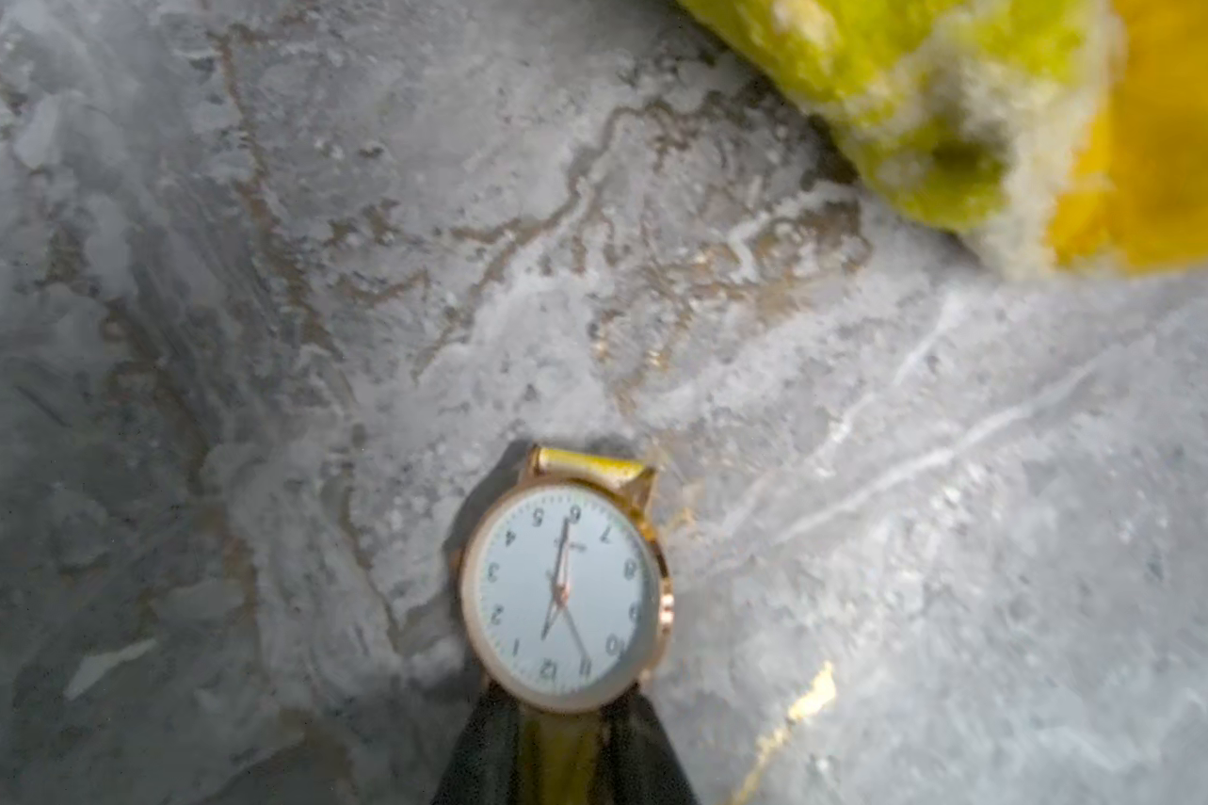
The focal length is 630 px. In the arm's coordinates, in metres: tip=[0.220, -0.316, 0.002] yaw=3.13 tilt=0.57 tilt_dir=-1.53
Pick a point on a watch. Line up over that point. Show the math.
Watch: at (562, 563)
Going straight down, the gripper lands at: (572, 734)
Offset right in the picture: about -0.001 m
Offset up in the picture: about 0.026 m
Picture right, in the arm's axes = (cos(yaw), sin(yaw)) = (cos(3.13), sin(3.13)) = (-1.000, 0.012)
Picture up, in the arm's axes = (-sin(yaw), cos(yaw)) = (-0.012, -1.000)
Move = offset right * picture right + offset up * picture up = -0.001 * (-1.000, 0.012) + 0.026 * (-0.012, -1.000) = (0.001, -0.026) m
Goal = tip + move = (0.220, -0.316) + (0.001, -0.026) = (0.221, -0.342) m
Distance to move = sqrt(0.001^2 + (-0.026)^2) = 0.026 m
Already lined up (within 0.02 m)? 0.026 >= 0.02, so no
